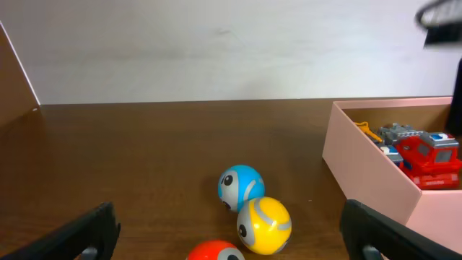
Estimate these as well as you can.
Could you estimate how far the red toy truck is from the gripper's fingertips in each direction? Please give signed x, y, z in centimetres, where the axes are x right, y up, z forward.
Answer:
(25.2, -1.0, 19.6)
